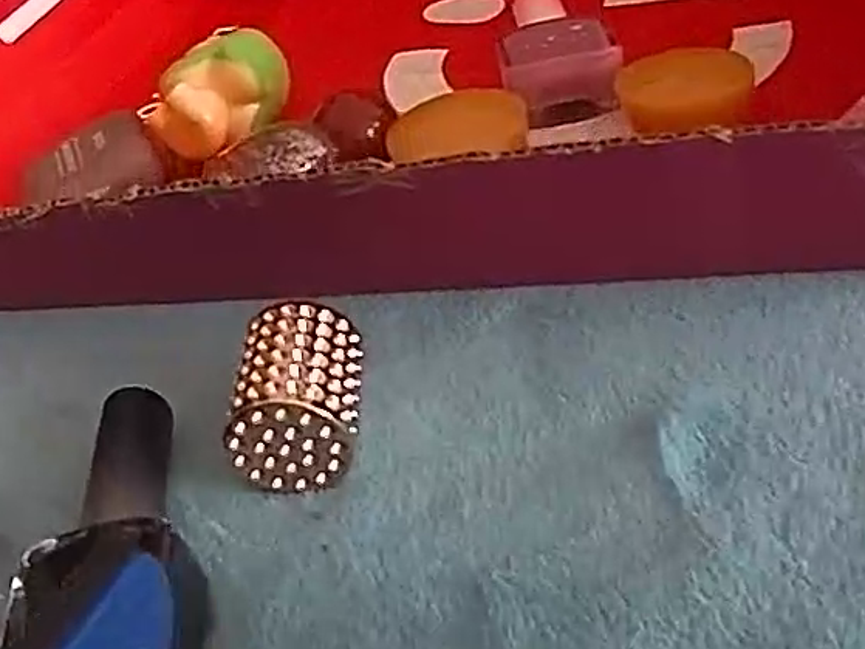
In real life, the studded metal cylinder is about 0.04 metres long.
